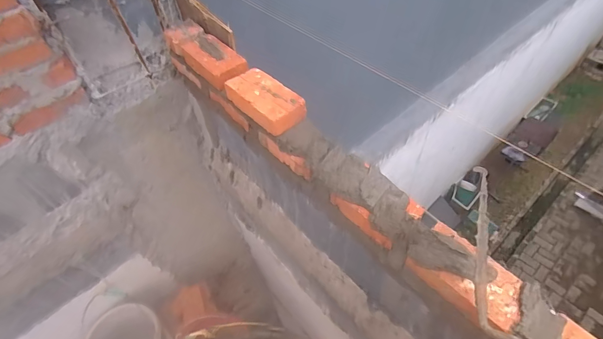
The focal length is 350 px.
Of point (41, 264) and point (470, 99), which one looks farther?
point (470, 99)

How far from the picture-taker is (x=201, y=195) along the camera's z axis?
1.24 metres

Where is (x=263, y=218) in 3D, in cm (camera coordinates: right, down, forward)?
(-10.4, 13.2, 95.0)

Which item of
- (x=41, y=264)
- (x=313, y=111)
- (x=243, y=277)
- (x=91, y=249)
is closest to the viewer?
(x=41, y=264)

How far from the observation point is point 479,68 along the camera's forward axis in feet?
7.62

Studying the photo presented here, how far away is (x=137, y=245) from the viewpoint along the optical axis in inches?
43.91

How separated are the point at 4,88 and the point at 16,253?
1.318 ft

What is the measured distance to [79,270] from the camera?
98.6 cm

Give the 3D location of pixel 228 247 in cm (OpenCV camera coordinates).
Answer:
(-31.8, 33.8, 151.5)

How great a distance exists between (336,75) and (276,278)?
1049mm

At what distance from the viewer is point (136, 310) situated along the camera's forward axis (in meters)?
1.12

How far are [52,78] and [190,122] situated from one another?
0.36 metres

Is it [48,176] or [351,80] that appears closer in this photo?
[48,176]

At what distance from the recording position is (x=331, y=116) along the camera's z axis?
1902 mm

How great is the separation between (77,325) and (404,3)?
1872 mm

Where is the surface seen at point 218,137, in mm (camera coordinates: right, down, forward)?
(-222, -87, 930)

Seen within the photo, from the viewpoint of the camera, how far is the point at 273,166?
712 millimetres

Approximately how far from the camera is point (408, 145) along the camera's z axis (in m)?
2.22

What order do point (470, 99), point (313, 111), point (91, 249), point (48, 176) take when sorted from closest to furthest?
point (48, 176), point (91, 249), point (313, 111), point (470, 99)

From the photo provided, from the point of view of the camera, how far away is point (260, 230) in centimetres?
109.9

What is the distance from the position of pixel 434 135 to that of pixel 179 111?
1.93 m

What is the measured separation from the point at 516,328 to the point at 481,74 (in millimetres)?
2316

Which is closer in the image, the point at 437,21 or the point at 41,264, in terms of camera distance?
the point at 41,264
